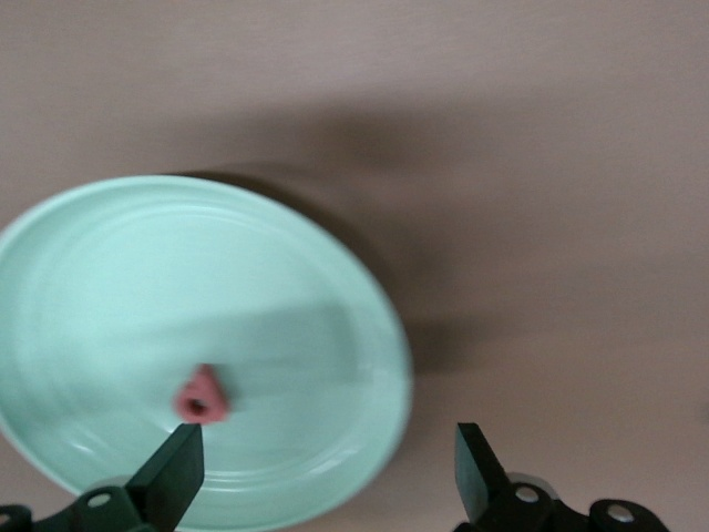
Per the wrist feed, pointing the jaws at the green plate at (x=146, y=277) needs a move up.
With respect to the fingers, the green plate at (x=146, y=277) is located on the left.
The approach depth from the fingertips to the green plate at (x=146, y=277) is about 3.9cm.
